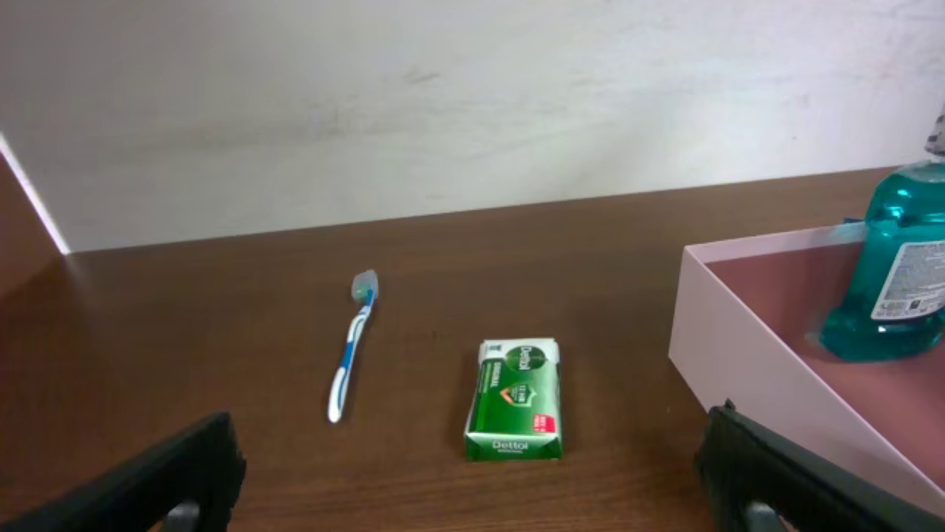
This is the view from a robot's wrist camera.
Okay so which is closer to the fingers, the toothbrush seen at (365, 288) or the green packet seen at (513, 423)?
The green packet
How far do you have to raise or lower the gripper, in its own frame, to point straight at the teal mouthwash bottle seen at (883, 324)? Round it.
Down by 9 centimetres
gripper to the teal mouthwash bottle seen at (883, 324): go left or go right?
Right
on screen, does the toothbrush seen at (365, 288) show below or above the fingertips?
Above
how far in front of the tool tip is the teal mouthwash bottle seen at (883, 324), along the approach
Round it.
Roughly 19 centimetres
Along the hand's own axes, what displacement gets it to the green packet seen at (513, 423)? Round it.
Right by 2 centimetres, down by 13 centimetres and forward by 14 centimetres
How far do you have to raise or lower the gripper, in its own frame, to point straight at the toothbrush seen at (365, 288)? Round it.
Down by 15 centimetres
